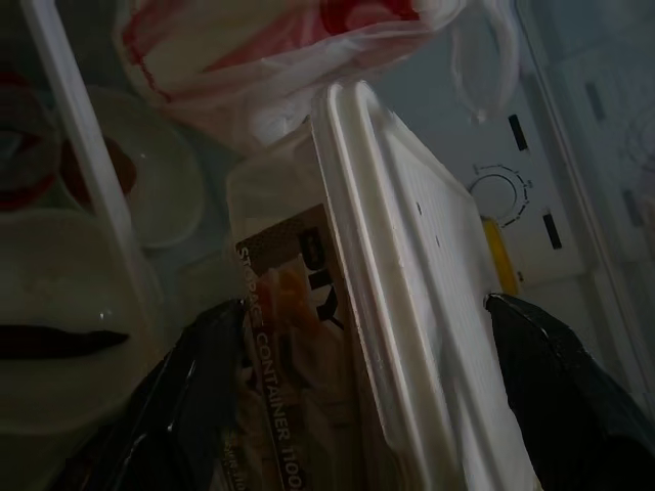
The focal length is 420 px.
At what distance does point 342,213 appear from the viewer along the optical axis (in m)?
0.099

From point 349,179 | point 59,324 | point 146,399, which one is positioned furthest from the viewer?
point 59,324

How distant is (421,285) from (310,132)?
0.049 meters

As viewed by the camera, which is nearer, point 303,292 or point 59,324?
point 303,292

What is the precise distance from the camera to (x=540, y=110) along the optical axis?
31.8 centimetres

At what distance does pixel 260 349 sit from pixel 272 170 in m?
0.050

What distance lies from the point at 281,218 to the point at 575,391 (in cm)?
7.8

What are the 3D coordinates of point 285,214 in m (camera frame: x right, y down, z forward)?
(-0.012, -0.007, 0.114)

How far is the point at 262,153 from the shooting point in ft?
0.387

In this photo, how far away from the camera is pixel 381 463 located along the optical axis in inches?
4.15

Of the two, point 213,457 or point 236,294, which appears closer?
point 213,457

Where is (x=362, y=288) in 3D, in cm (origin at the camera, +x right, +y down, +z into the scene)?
(0.8, 1.1, 9.4)

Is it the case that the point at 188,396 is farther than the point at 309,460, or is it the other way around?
the point at 309,460

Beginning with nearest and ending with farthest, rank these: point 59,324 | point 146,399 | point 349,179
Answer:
1. point 146,399
2. point 349,179
3. point 59,324

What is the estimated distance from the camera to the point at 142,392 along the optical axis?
74 mm

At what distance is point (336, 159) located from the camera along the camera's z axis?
0.101 m

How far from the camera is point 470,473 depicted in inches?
3.59

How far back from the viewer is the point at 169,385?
7.5cm

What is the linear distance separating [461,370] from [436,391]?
0.018 meters

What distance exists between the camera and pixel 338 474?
4.23 inches

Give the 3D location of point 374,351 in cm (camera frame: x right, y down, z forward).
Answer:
(1.0, 2.4, 9.1)

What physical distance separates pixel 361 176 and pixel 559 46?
292 mm
